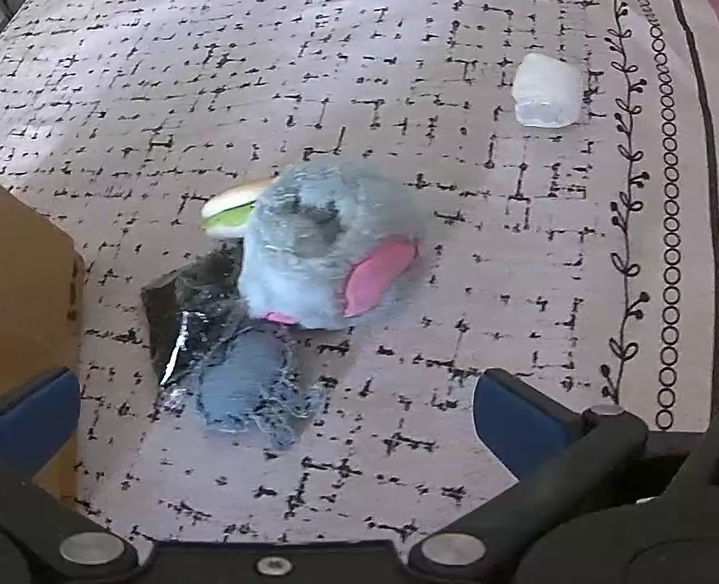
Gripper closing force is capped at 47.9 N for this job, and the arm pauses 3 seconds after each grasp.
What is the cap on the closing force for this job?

47.9 N

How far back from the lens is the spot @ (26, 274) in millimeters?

330 millimetres

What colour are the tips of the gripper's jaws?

The gripper's jaw tips are dark blue.

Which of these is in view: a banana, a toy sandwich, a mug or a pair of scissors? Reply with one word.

Sandwich

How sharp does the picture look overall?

Slightly soft and grainy

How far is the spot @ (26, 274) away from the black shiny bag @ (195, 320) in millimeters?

113 millimetres

